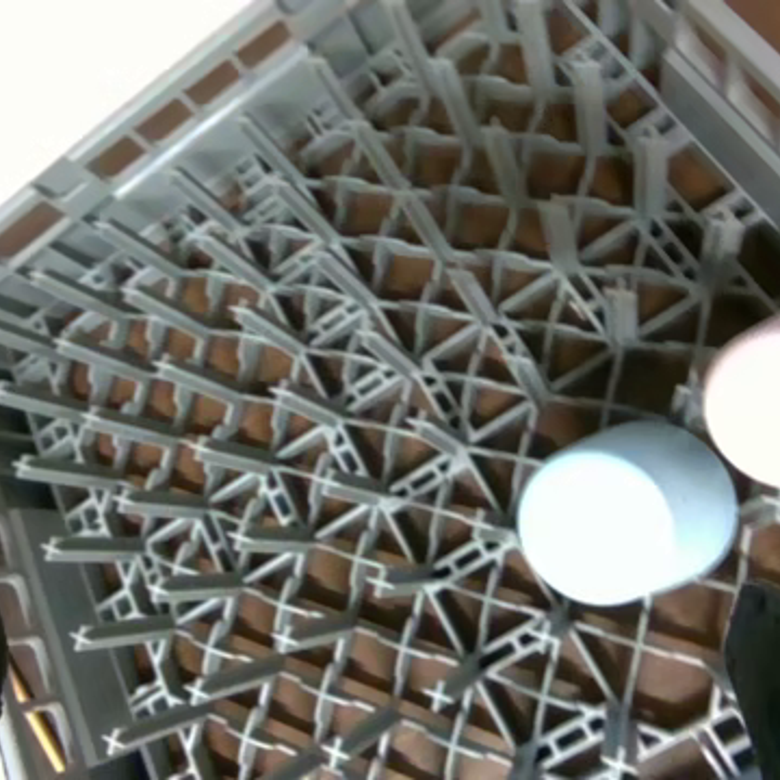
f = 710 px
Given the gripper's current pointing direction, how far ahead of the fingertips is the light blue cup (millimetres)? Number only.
138
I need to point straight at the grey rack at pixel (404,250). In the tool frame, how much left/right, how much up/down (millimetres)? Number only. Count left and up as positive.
-18, -33
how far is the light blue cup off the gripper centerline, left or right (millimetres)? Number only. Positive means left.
-91
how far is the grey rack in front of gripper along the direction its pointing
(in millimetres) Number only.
358
